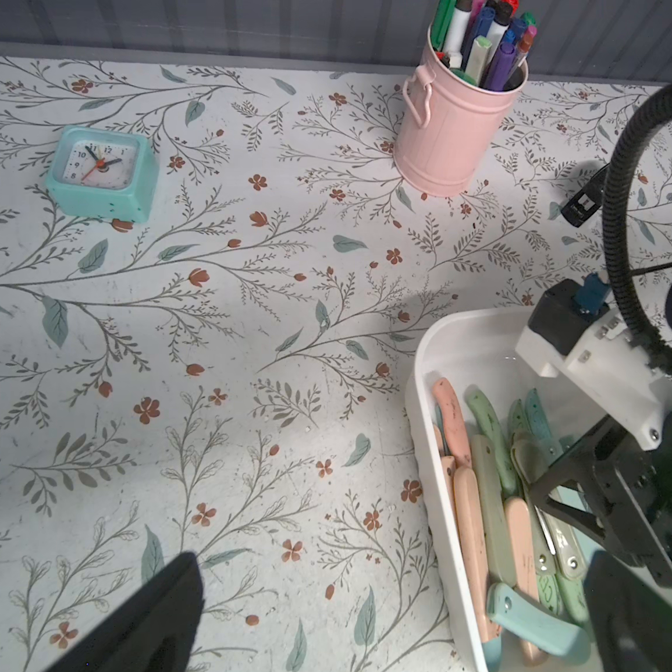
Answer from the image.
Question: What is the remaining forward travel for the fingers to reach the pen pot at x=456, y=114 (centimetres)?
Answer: ~32.6 centimetres

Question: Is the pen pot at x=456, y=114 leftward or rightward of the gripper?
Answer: right

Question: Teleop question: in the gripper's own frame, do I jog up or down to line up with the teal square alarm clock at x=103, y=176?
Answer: up

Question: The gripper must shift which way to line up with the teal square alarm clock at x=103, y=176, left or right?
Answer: left

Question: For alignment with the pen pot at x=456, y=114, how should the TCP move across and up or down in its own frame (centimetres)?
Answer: 5.6 centimetres to the right, 10.5 centimetres up

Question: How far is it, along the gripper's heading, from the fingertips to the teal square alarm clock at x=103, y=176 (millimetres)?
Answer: ~262 millimetres

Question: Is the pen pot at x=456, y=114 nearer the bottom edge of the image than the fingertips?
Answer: no

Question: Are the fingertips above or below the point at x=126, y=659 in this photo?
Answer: above

